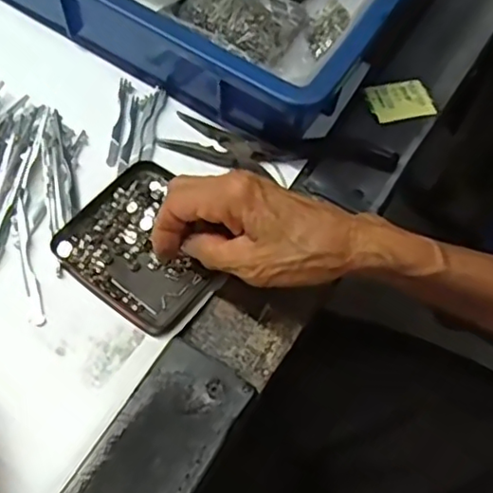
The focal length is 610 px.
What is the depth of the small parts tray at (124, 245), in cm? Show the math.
Edges: (96, 196), (195, 305)
Physical span ≈ 9.6 cm
Span in the image = √((195 - 96)² + (305 - 196)²) = 147 px
Depth = focal length · physical span / span in the image = 610 · 9.6 / 147 = 39.8 cm
